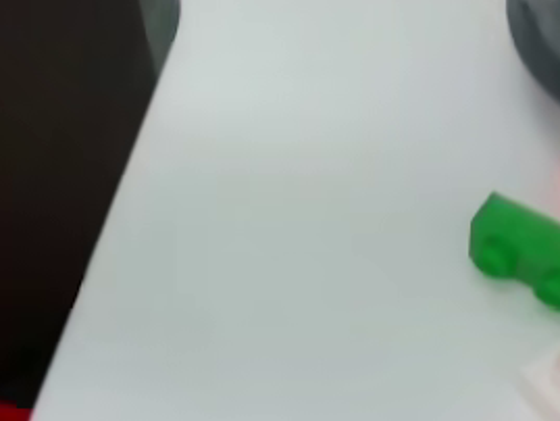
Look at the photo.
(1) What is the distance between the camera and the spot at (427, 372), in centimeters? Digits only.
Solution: 28.2
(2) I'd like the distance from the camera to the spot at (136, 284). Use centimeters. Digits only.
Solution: 30.1
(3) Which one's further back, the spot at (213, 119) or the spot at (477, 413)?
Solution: spot at (213, 119)
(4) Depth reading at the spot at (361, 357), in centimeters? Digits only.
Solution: 28.5
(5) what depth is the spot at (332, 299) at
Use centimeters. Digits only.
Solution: 29.5
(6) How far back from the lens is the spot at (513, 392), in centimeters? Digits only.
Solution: 27.7
